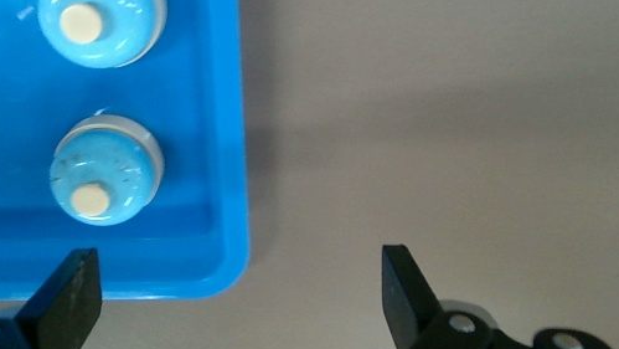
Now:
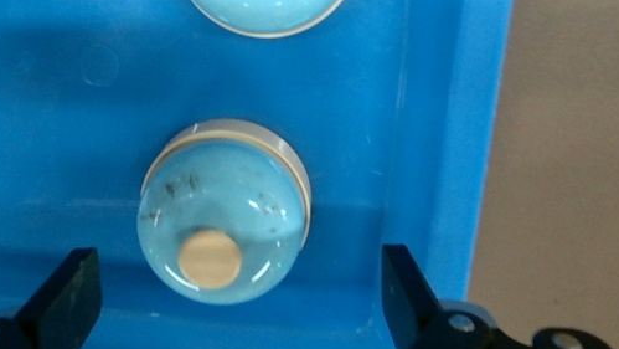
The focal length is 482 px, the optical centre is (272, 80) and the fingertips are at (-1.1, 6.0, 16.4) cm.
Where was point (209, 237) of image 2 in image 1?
[89, 189]
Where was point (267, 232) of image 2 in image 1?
[123, 182]
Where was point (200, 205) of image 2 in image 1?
[82, 171]
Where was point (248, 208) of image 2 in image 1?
[109, 169]
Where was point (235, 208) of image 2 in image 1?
[102, 170]
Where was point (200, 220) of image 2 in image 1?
[83, 179]
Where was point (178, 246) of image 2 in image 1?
[73, 195]
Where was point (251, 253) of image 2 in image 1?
[115, 195]
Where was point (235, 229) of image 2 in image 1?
[103, 182]
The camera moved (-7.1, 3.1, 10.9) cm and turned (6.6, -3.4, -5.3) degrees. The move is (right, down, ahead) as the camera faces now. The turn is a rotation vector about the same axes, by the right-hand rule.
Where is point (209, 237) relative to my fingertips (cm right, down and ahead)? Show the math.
In image 1: (89, 189)
Lens distortion: small
With the camera's turn undone = (89, 189) rotated by (-6.6, 3.4, 5.3) degrees = (104, 230)
Shift in x = 104 - 209 = -105 px
Pixels from centre = 104 - 272 = -168 px
Depth = (focal length · move right - pixels from centre · move ahead) / shift = (482 · (-7.1) - (-168) · 10.9) / (-105) = (-3422.2 - (-1831.2)) / (-105) = -1591 / (-105) = 15.2 cm
Right of the camera = (x - centre x) · depth / focal length = (209 - 272) · 15.2 / 482 = -2.0 cm
Down from the camera = (y - centre y) · depth / focal length = (237 - 80) · 15.2 / 482 = 5.0 cm
From the fingertips = (right, down, depth) - fingertips = (-2.0, 5.0, 15.2) - (-1.1, 6.0, 16.4) = (-0.9, -1.0, -1.2) cm
Is that point where the fingertips would close? maybe
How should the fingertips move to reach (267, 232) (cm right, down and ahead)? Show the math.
In image 1: (123, 182)
Lens distortion: small
With the camera's turn undone = (123, 182) rotated by (-6.6, 3.4, 5.3) degrees = (138, 226)
Shift in x = 138 - 267 = -129 px
Pixels from centre = 138 - 272 = -134 px
Depth = (focal length · move right - pixels from centre · move ahead) / shift = (482 · (-7.1) - (-134) · 10.9) / (-129) = (-3422.2 - (-1460.6)) / (-129) = -1961.6 / (-129) = 15.2 cm
Right of the camera = (x - centre x) · depth / focal length = (267 - 272) · 15.2 / 482 = -0.2 cm
Down from the camera = (y - centre y) · depth / focal length = (232 - 80) · 15.2 / 482 = 4.8 cm
From the fingertips = (right, down, depth) - fingertips = (-0.2, 4.8, 15.2) - (-1.1, 6.0, 16.4) = (0.9, -1.2, -1.2) cm
Is that point where the fingertips would close? maybe
